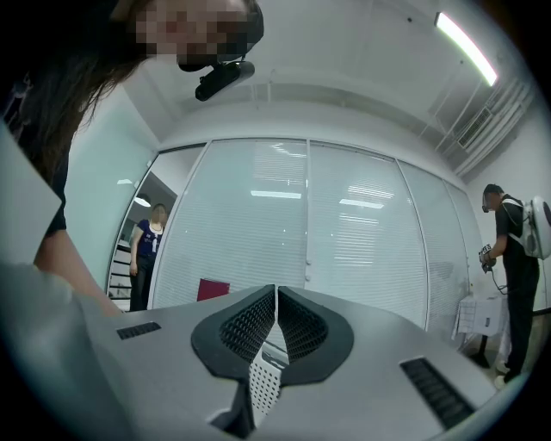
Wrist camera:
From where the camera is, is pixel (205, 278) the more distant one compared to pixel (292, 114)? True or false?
false
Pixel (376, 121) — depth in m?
1.52m or so.
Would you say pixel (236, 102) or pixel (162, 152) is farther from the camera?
Pixel (236, 102) is more distant.
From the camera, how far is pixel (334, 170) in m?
It's about 1.07m away.
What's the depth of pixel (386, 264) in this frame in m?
0.72m.
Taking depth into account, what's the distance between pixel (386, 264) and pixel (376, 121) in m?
About 2.27m, straight-line.
